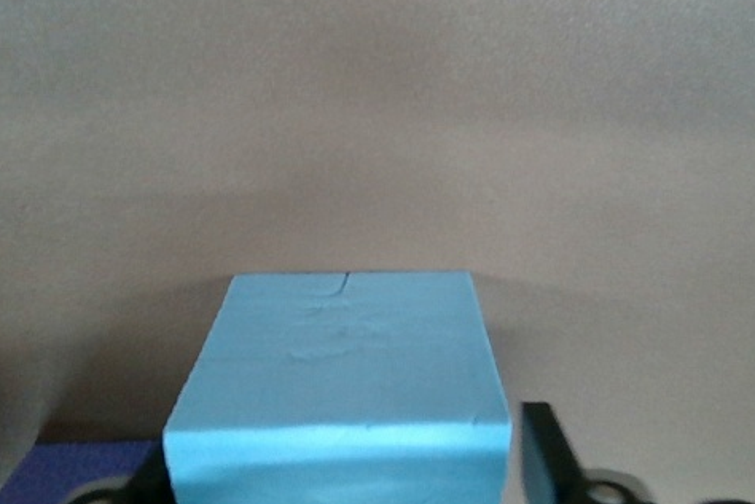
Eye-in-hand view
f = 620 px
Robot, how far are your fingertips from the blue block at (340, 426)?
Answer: 2.3 inches
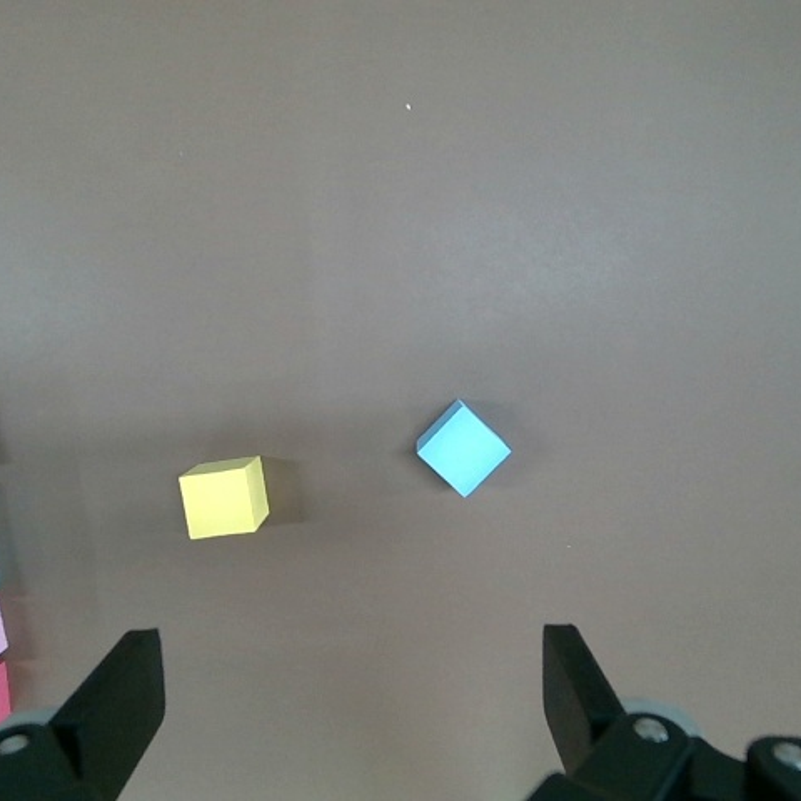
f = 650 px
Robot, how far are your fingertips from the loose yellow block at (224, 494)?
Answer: 17.6 inches
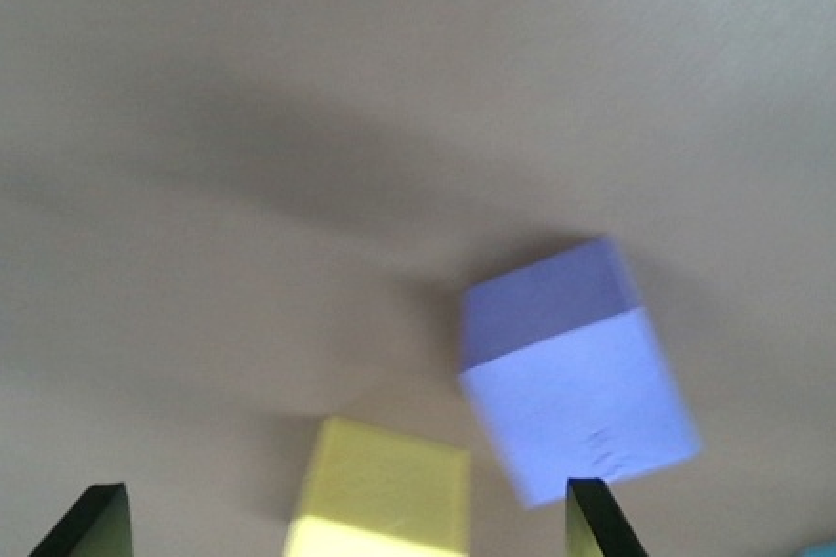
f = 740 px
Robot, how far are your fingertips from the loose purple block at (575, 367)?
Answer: 3.9 inches
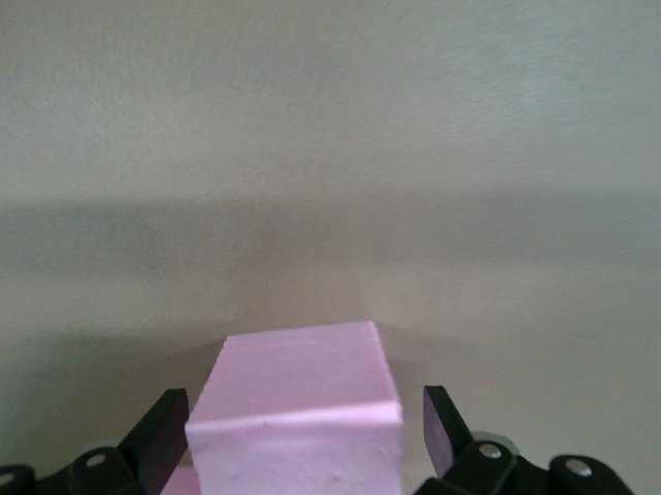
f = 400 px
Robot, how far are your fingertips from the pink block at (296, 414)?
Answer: 2.0 inches
